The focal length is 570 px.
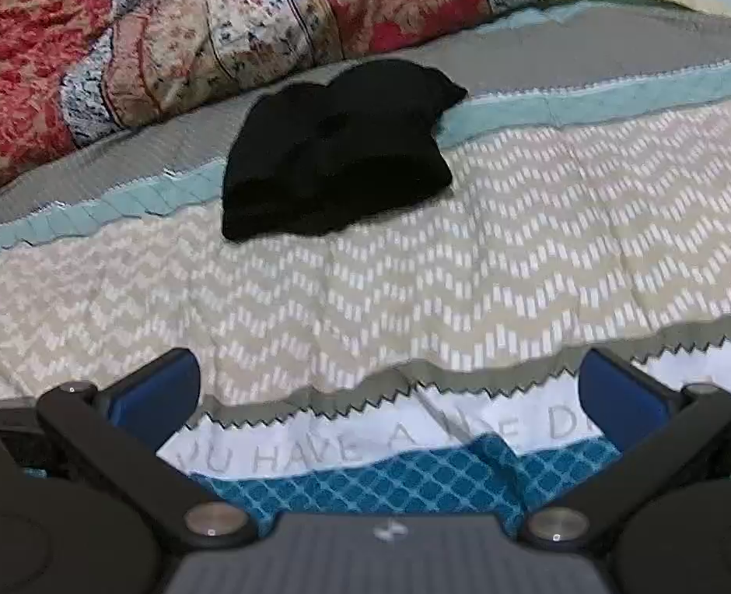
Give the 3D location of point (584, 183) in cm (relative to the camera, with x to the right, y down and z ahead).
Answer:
(16.5, -8.3, 40.8)

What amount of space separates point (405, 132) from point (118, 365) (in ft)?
0.93

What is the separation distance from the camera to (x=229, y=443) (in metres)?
0.33

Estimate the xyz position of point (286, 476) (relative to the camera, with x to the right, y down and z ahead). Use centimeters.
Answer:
(-4.2, 9.6, 29.7)

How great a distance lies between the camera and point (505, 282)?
13.83 inches

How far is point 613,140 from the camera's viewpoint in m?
0.45

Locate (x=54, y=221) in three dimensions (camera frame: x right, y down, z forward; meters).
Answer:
(-0.381, -0.081, 0.633)

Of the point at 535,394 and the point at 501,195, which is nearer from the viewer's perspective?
the point at 535,394

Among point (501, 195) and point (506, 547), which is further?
point (501, 195)

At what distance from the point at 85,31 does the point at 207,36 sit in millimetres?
388

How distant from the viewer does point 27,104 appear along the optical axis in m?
0.75

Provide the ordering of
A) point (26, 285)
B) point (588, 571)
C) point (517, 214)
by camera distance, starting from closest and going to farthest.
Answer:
point (588, 571) → point (517, 214) → point (26, 285)

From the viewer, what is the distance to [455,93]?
55.6 centimetres

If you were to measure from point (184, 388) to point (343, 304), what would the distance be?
0.28 metres

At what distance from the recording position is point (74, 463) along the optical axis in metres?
0.07

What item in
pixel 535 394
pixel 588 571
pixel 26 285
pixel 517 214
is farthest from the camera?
pixel 26 285

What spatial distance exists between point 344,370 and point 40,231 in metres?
0.49

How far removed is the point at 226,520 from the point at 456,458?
230mm

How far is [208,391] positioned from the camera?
0.36 metres

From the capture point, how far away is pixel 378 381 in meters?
0.33

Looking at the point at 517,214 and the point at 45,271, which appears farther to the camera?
the point at 45,271

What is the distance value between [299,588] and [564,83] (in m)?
0.59

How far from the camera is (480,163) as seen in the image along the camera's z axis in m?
0.46
